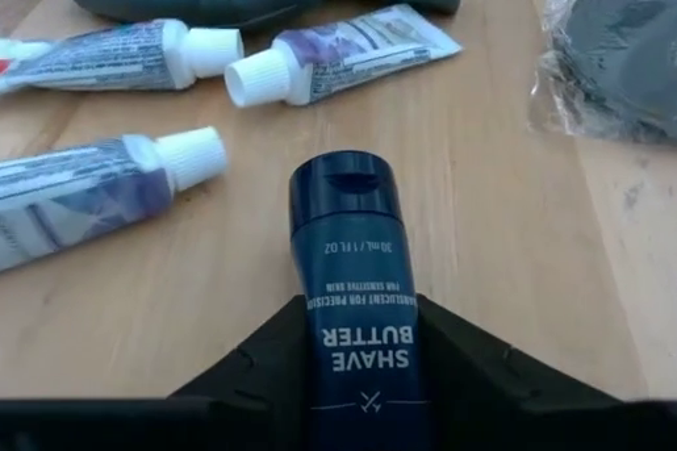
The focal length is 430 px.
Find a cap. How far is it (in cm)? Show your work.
Position in the image: (191, 150)
Edge pixels: (165, 166), (222, 142)
Span in pixels = √((222 - 165)² + (166 - 142)²) = 62 px
Real span ≈ 1.9 cm
Depth = focal length · real span / span in pixels = 430 · 1.9 / 62 = 13.2 cm
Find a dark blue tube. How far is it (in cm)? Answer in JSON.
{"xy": [370, 406], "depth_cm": 7.8}
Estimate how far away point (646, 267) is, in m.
0.133
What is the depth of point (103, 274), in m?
0.126
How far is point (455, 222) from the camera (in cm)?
14.0
